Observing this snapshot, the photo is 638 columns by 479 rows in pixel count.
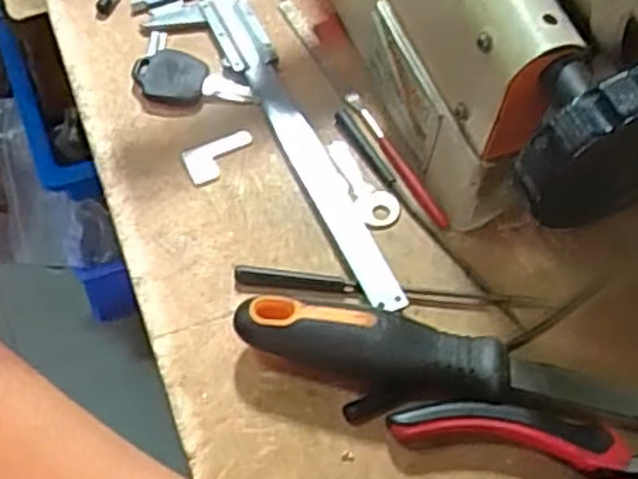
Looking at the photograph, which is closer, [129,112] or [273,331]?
[273,331]

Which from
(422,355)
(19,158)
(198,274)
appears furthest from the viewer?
(19,158)

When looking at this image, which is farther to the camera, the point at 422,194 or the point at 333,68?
the point at 333,68

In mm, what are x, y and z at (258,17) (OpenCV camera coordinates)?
(-32, -118, 426)

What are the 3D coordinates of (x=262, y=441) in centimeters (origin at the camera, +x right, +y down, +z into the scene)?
(-2.2, 8.0, 30.7)

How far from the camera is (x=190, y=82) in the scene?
15.55 inches

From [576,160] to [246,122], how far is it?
18.6 centimetres

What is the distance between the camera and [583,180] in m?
0.257

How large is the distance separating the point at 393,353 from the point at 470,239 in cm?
8.1

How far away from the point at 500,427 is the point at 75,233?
882mm

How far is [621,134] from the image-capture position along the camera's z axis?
9.46 inches

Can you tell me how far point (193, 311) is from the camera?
33.3cm

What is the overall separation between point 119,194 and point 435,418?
6.92 inches

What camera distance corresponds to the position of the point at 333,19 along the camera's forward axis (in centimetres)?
42.4

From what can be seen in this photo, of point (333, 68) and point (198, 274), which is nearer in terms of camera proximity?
point (198, 274)

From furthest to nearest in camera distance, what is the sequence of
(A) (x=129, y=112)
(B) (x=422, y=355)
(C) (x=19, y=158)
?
(C) (x=19, y=158) → (A) (x=129, y=112) → (B) (x=422, y=355)

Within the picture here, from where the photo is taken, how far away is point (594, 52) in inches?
10.88

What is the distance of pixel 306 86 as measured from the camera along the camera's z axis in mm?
405

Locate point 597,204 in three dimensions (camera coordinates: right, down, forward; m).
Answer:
(0.095, -0.012, 0.274)

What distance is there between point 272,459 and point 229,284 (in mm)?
79

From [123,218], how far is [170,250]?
29 millimetres

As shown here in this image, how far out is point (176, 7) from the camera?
422 mm

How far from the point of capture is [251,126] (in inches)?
15.30
